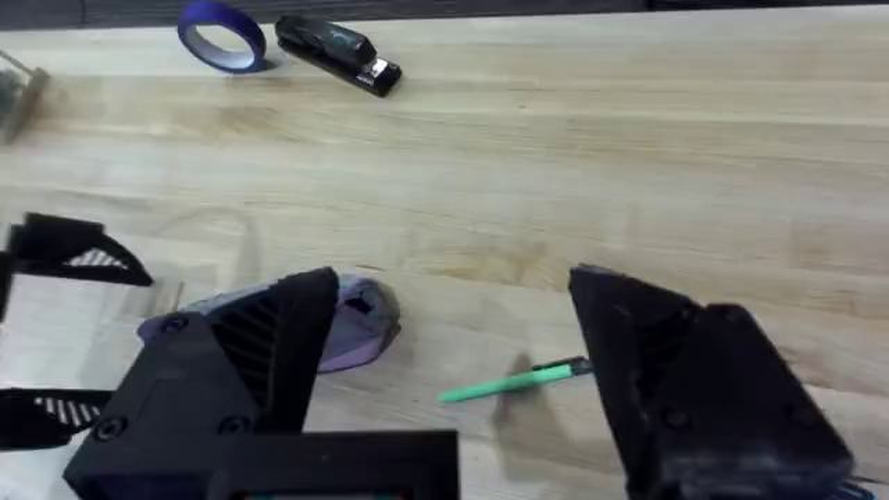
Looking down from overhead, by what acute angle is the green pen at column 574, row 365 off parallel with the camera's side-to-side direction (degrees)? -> About 10°
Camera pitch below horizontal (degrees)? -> About 64°
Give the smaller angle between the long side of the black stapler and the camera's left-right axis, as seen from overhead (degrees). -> About 33°
